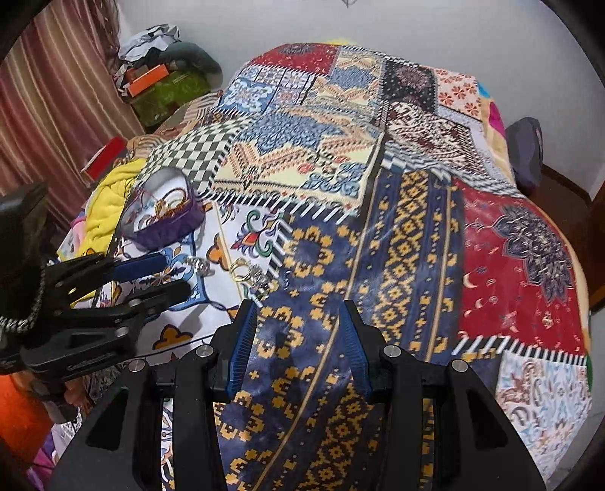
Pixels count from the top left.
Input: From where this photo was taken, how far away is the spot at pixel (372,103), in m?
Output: 0.423 metres.
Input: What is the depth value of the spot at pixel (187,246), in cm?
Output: 21.3 centimetres.
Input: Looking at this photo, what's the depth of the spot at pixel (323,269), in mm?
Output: 184 millimetres.
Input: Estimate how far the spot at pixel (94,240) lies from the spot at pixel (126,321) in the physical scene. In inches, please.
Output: 17.7 inches.
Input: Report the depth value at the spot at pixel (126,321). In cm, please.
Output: 10.8 centimetres.
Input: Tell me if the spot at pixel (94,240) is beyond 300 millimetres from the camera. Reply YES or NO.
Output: YES.
